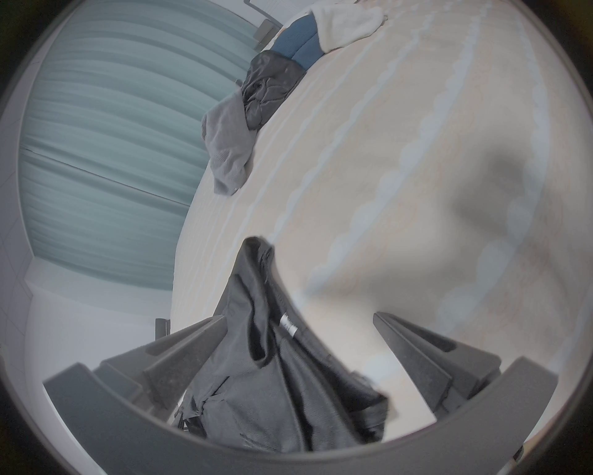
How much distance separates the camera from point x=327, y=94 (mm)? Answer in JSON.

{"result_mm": 171}

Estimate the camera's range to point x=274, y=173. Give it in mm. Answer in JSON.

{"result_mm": 210}

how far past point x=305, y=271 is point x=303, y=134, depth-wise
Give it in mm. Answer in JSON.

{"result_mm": 52}

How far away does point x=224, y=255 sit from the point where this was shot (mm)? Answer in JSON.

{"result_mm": 273}

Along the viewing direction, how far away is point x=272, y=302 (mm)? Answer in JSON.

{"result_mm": 143}

